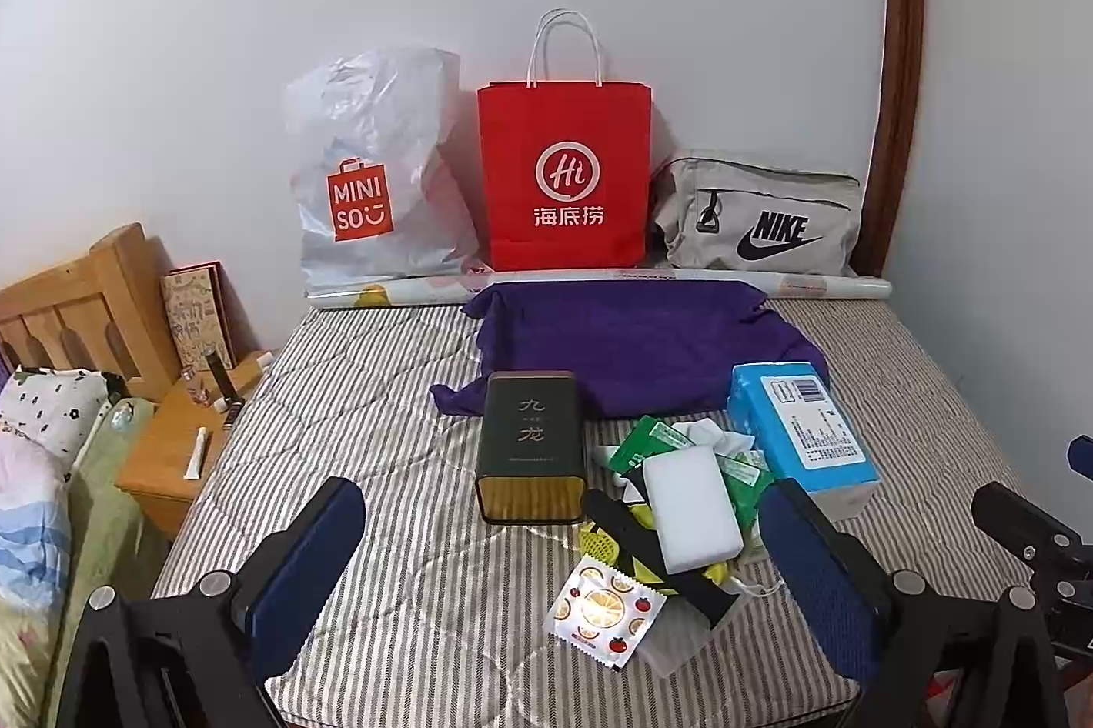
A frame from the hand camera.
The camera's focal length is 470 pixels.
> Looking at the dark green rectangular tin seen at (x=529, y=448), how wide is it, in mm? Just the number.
80
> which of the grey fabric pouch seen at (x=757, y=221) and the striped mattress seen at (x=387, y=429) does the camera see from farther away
grey fabric pouch
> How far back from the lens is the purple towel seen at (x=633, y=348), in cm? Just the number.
54.1
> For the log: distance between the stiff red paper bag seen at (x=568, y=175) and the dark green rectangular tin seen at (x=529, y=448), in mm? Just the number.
405
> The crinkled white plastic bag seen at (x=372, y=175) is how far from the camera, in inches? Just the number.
20.8
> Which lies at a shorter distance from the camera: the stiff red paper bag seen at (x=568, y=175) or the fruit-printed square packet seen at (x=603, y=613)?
fruit-printed square packet
